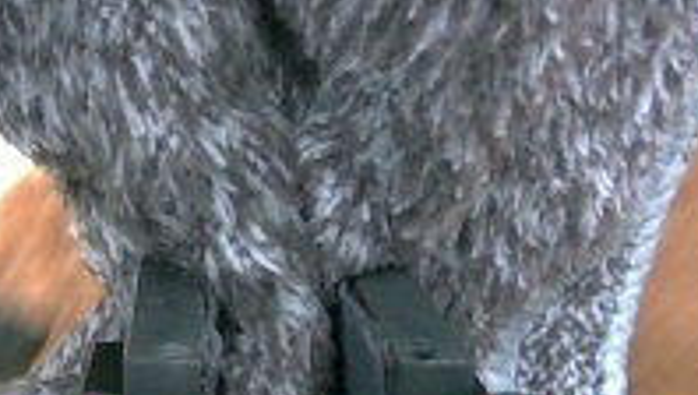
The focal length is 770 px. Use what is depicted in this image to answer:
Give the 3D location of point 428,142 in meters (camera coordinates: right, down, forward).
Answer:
(0.008, -0.006, 0.090)

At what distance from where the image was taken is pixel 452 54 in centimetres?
8.8

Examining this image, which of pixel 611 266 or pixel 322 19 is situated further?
pixel 611 266

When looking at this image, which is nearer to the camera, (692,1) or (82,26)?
(82,26)

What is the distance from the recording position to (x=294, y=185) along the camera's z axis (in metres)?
0.09

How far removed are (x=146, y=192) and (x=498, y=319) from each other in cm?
4.9

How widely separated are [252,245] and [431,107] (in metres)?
0.03

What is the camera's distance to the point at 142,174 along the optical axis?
0.267 feet

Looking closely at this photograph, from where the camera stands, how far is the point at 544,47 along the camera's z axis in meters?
0.09

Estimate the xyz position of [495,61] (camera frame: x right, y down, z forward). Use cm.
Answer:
(1.5, -1.5, 9.0)

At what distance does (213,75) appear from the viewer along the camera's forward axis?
82mm

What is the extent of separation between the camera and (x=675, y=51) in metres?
0.10

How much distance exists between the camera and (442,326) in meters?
0.08

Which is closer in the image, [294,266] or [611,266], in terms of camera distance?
[294,266]

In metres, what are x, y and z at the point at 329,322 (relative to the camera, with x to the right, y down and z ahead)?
(-0.002, 0.014, 0.088)

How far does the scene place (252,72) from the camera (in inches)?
3.35

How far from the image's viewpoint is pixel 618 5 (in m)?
0.10

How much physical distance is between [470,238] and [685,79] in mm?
32
